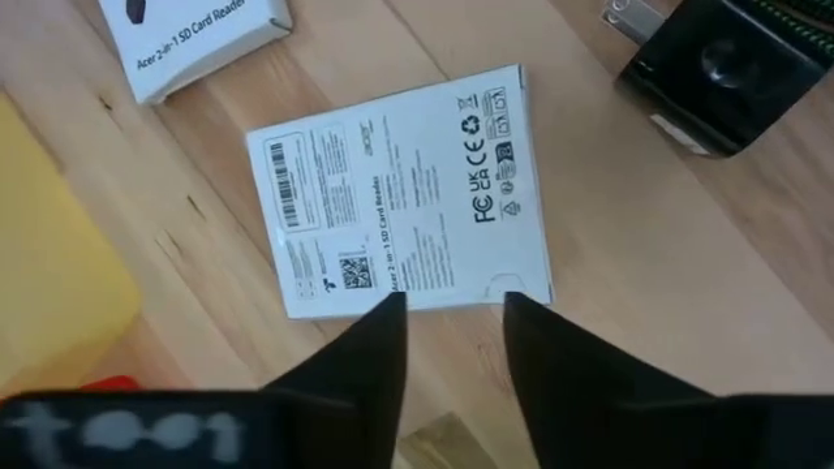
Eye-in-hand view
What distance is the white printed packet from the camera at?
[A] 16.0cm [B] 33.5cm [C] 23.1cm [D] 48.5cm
A
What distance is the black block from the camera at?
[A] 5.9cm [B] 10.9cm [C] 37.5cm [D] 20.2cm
B
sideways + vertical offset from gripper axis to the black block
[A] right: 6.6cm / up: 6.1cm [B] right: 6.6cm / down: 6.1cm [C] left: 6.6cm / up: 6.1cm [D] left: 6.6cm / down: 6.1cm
A
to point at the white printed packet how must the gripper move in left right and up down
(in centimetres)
left: 1.9cm / up: 1.7cm
